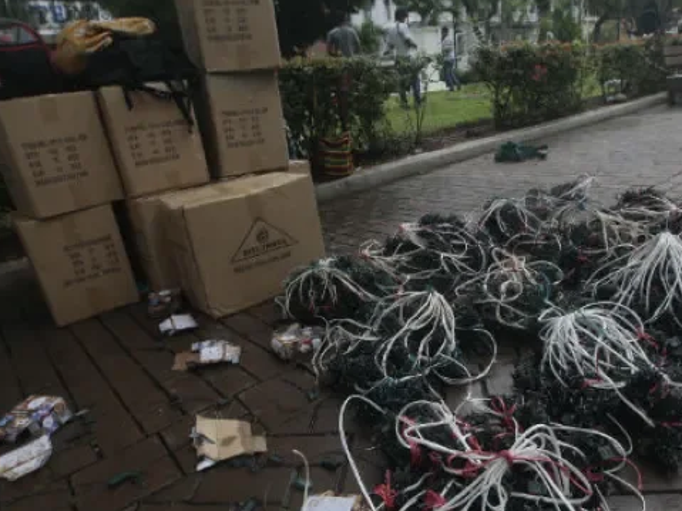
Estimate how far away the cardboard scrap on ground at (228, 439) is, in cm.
185.6
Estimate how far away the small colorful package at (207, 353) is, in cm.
240.4
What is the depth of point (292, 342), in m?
2.424
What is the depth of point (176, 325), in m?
2.744
